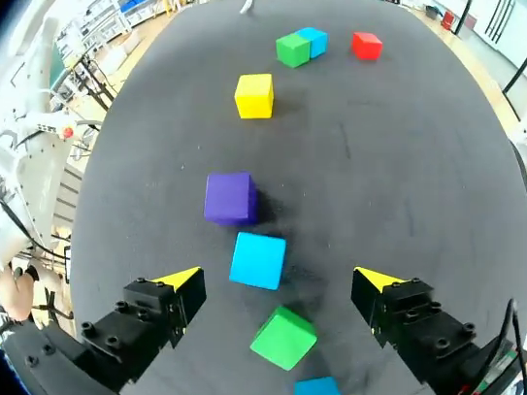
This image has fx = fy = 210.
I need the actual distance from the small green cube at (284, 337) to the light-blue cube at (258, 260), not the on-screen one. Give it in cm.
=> Approximately 5.0cm.
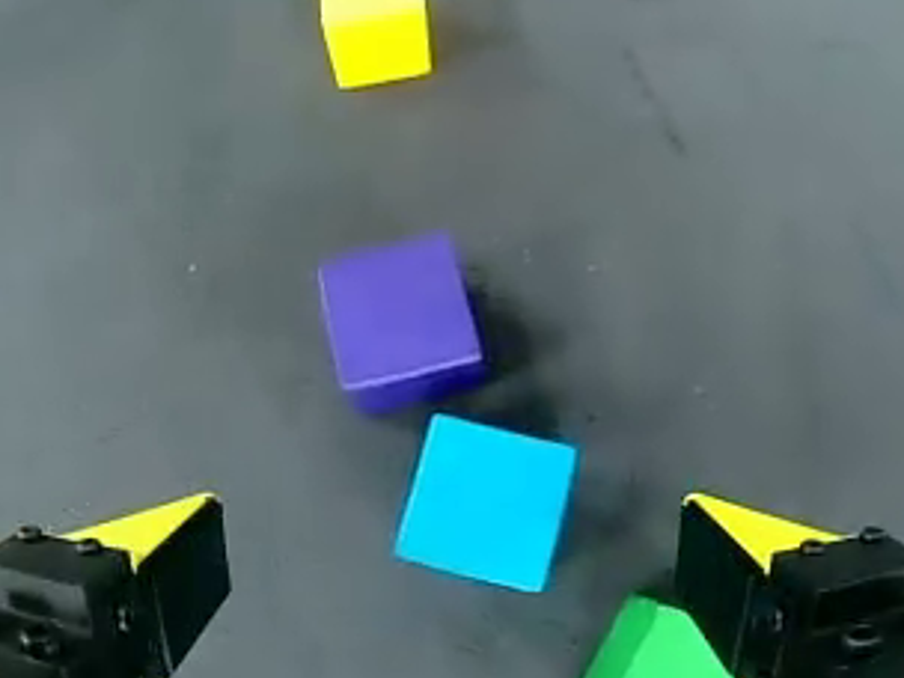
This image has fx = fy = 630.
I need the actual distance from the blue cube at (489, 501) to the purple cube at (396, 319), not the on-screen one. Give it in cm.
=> Approximately 4.2cm.
